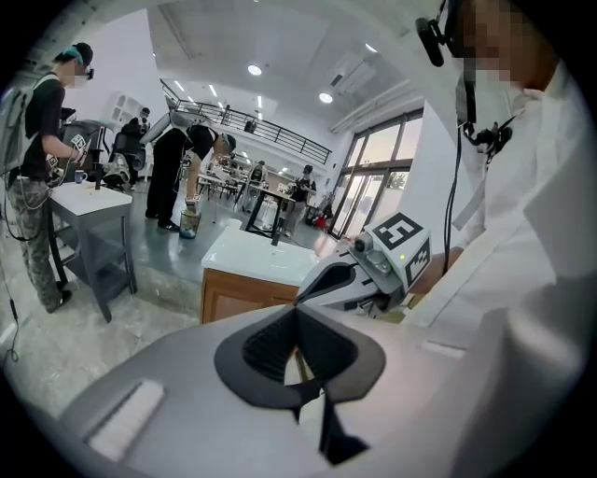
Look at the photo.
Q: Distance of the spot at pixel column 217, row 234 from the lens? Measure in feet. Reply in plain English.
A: 5.6 ft, roughly.
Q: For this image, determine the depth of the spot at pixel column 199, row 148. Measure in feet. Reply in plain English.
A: About 3.6 ft.
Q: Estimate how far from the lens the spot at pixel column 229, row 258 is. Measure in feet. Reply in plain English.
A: I'd say 1.7 ft.
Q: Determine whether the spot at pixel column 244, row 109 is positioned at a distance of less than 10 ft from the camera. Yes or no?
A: no
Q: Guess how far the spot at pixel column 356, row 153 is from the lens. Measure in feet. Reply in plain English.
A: Looks like 15.4 ft.
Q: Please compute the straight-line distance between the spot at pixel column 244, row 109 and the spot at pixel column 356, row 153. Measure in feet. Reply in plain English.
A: About 16.0 ft.
